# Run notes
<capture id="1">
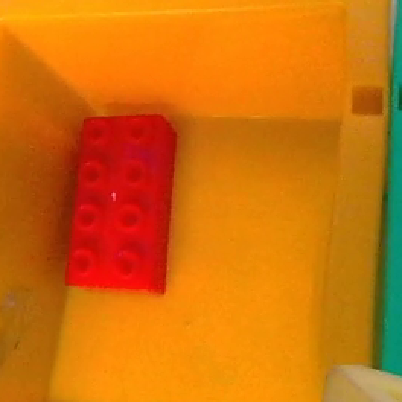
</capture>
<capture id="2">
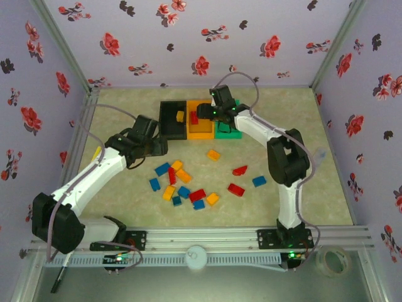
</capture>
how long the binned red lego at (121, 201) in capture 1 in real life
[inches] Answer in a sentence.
It's 2.5 inches long.
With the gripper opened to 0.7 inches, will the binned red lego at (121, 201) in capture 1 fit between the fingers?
No.
